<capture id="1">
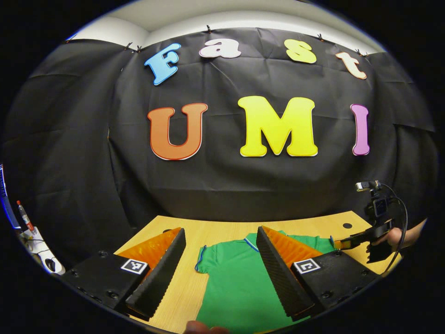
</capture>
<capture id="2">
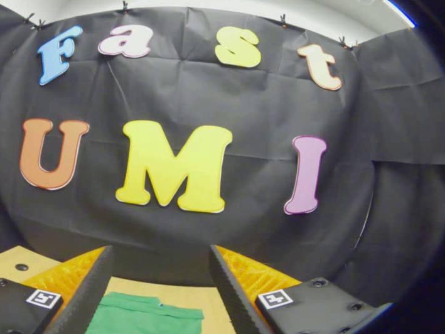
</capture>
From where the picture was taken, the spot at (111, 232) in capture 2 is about 22.0 inches away.
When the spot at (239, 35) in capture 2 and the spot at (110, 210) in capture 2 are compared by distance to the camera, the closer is the spot at (110, 210) in capture 2.
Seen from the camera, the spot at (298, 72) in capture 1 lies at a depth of 19.8 inches.
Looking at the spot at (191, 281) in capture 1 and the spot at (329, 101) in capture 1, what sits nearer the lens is the spot at (191, 281) in capture 1.
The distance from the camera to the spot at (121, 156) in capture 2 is 22.9 inches.
